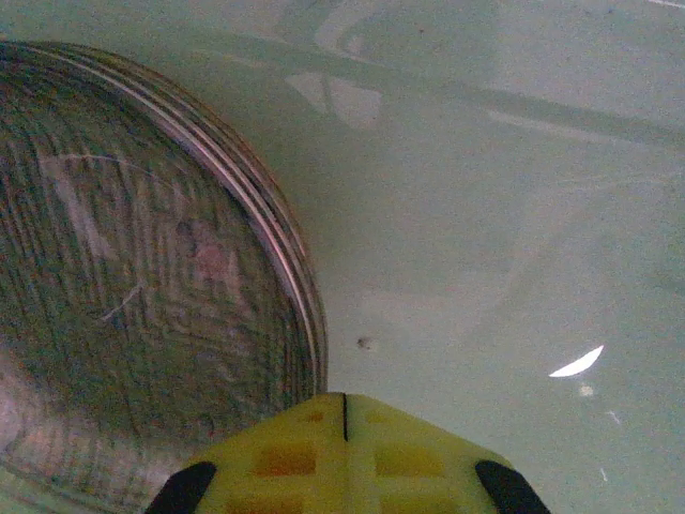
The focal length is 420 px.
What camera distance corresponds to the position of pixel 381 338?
126mm

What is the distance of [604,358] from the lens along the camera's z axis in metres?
0.116

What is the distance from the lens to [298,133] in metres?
0.106

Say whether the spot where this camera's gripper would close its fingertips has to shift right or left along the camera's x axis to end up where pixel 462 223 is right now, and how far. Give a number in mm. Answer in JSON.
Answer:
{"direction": "right", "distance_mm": 31}

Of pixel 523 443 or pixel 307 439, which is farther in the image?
pixel 523 443

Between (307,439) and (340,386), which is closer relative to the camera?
(307,439)

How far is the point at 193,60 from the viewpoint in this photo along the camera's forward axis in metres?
0.104

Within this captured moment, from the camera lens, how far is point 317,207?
113 mm

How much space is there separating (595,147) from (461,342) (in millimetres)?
61

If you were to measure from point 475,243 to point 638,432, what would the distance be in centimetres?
7.9

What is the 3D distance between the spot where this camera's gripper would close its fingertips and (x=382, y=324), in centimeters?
3.7

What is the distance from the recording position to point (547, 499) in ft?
0.460

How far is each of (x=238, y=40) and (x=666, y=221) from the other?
0.111m

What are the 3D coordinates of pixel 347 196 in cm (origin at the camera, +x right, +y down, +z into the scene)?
(0.3, -1.6, 11.1)

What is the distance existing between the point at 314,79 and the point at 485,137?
43mm

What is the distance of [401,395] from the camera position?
5.23 inches

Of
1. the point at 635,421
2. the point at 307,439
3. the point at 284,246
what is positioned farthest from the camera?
the point at 635,421

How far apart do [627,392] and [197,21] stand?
0.152 metres

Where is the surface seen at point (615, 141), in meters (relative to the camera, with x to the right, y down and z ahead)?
(0.063, -0.026, 0.095)

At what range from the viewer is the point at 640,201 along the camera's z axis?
0.099 meters

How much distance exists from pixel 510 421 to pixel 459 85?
0.327 ft

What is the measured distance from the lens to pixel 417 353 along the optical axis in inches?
4.95

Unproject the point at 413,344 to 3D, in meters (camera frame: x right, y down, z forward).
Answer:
(0.023, 0.025, 0.125)

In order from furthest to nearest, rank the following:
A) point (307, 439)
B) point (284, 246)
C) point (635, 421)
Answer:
point (635, 421) > point (284, 246) > point (307, 439)

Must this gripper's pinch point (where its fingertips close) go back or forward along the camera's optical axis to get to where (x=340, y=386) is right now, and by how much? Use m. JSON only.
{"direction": "forward", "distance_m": 0.043}

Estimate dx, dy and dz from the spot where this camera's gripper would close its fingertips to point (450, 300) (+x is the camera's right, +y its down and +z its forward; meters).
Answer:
(0.030, -0.023, 0.024)

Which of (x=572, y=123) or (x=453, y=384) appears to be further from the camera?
(x=453, y=384)
